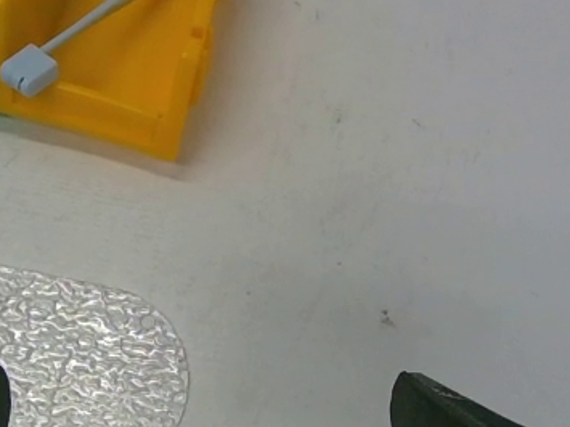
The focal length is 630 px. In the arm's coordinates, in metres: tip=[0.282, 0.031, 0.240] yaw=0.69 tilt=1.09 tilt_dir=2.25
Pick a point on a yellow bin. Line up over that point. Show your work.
Yellow bin: at (134, 71)
Going straight down, the gripper lands at: (194, 424)
Offset right in the image: about -0.045 m
Offset up in the image: about 0.235 m
Image right, in the arm's axes = (cos(yaw), sin(yaw)) = (cos(0.69), sin(0.69)) = (0.771, 0.637)
Image up, in the arm's axes = (-sin(yaw), cos(yaw)) = (-0.637, 0.771)
Move = offset right * image right + offset up * image up = -0.045 * (0.771, 0.637) + 0.235 * (-0.637, 0.771) = (-0.184, 0.153) m
New position = tip + move = (0.282, 0.031) + (-0.184, 0.153) = (0.098, 0.184) m
Distance to move = sqrt((-0.184)^2 + 0.153^2) = 0.239 m
Lined up before the move (within 0.02 m)? 0.239 >= 0.02, so no
